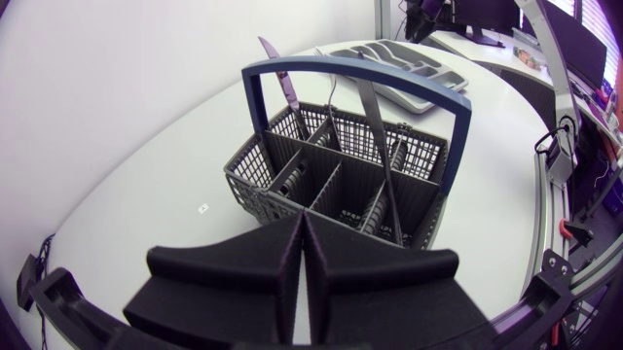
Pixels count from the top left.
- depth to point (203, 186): 38.5 cm
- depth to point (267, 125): 26.9 cm
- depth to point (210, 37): 57.4 cm
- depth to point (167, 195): 37.9 cm
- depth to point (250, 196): 23.4 cm
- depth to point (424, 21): 41.3 cm
